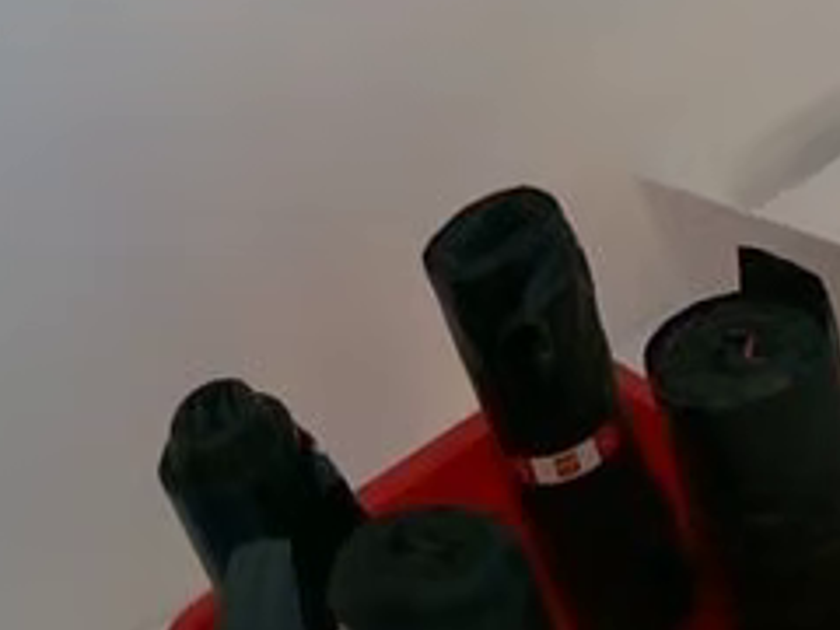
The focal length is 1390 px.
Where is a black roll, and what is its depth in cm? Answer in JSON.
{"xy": [502, 264], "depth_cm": 38.7}
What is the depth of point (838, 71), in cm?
60.5
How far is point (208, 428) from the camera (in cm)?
35.3
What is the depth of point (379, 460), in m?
0.582
